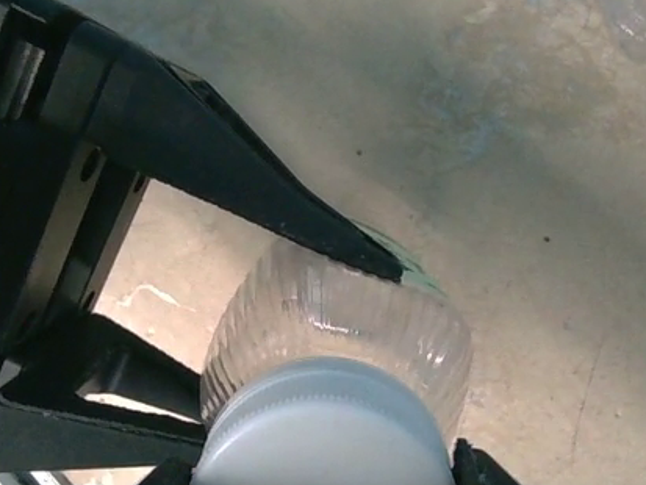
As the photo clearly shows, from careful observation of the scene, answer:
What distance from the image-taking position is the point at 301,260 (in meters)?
0.15

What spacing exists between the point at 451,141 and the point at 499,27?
0.06 m

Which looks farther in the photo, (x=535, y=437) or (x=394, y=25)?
(x=394, y=25)

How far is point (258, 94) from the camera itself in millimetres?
307

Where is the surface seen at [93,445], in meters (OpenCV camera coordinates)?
(-0.053, 0.046, 0.137)

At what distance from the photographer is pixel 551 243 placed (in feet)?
0.92

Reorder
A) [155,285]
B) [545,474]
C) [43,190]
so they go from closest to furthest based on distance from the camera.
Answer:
[43,190], [545,474], [155,285]

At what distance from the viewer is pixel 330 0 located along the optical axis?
30.9 cm

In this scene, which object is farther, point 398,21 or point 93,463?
point 398,21

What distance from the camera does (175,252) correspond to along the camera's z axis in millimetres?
301

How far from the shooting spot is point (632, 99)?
0.29 metres

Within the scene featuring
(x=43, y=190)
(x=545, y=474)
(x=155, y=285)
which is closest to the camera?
(x=43, y=190)

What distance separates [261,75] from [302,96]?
23mm

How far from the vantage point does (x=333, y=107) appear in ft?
0.99

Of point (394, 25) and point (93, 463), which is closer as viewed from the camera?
point (93, 463)

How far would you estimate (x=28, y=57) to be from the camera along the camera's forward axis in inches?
4.77

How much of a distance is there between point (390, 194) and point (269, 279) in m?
0.15

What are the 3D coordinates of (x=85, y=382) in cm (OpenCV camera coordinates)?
(-6.0, 3.5, 15.1)

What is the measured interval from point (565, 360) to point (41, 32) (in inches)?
9.60

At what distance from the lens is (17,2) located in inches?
4.60

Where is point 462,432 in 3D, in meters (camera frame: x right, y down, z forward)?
(0.063, 0.087, 0.275)
